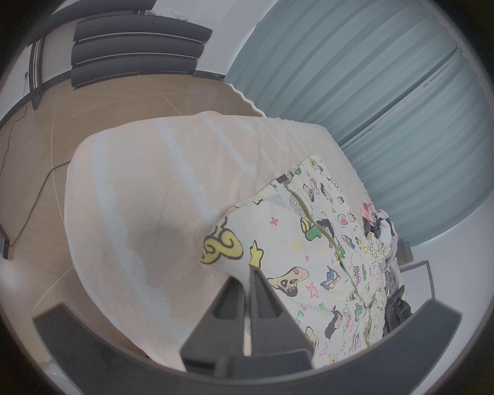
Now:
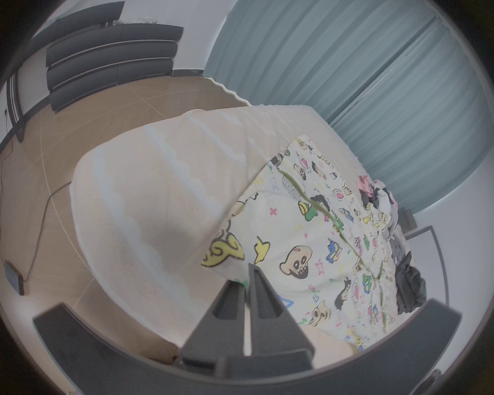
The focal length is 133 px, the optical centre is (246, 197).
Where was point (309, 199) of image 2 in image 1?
[314, 221]
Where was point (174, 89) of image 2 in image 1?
[193, 89]
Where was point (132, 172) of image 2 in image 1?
[131, 166]
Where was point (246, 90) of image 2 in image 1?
[263, 102]
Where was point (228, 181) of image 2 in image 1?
[233, 192]
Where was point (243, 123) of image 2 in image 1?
[258, 133]
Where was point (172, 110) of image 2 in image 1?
[188, 109]
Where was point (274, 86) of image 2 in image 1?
[291, 102]
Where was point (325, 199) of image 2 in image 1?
[331, 224]
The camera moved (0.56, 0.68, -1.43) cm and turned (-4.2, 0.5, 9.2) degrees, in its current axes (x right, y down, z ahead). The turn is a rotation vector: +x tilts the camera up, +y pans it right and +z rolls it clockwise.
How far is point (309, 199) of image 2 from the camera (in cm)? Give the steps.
Same point in image 1: (314, 221)
Lens distortion: too large to triangulate
Depth by eye ≈ 21.5 cm
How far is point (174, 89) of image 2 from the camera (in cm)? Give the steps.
Same point in image 1: (193, 89)
Lens distortion: too large to triangulate
Depth by eye ≈ 97.0 cm
